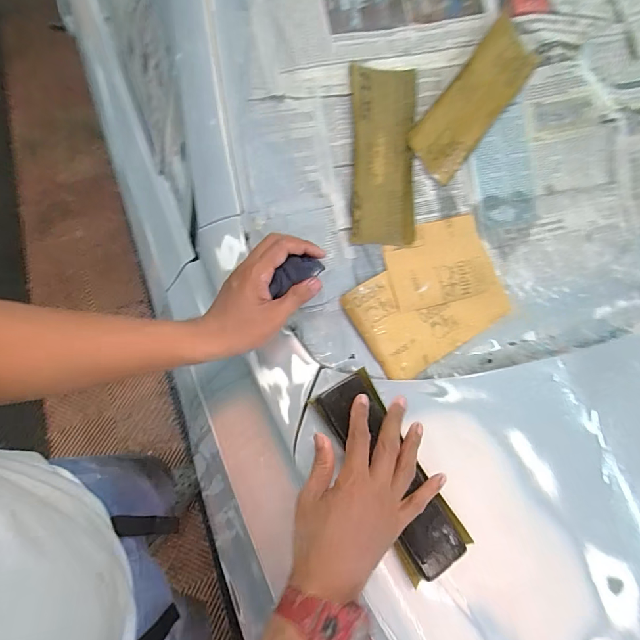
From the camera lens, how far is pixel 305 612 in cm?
30.7

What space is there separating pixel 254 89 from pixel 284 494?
20.41 inches

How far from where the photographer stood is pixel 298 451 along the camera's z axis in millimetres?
471

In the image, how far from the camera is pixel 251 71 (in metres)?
0.495

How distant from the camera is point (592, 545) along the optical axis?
465 mm

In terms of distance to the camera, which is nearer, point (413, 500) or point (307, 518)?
point (307, 518)

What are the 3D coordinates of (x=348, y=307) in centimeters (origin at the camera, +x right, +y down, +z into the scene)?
(3.9, -1.6, 52.7)

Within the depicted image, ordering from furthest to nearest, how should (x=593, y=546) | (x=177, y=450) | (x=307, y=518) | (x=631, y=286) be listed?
1. (x=177, y=450)
2. (x=631, y=286)
3. (x=593, y=546)
4. (x=307, y=518)

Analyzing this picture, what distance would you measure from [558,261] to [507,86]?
25.9cm

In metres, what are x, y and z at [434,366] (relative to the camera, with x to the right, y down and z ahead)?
(0.153, 0.063, 0.524)

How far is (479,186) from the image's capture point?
550 mm

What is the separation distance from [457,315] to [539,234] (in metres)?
0.181

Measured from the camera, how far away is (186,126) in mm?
563

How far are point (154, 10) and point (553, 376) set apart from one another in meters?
0.748

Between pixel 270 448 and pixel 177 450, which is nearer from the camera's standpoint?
pixel 270 448

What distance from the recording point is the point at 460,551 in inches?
16.81

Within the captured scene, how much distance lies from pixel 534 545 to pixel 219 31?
73.3 cm

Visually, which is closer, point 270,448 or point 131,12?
point 270,448

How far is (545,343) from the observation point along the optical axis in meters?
0.562

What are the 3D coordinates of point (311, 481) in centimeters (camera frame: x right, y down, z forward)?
(-0.9, 15.7, 37.9)

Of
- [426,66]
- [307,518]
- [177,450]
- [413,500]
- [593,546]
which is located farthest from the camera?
[177,450]

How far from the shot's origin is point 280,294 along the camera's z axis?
0.425 meters

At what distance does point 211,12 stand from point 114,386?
4.100 ft
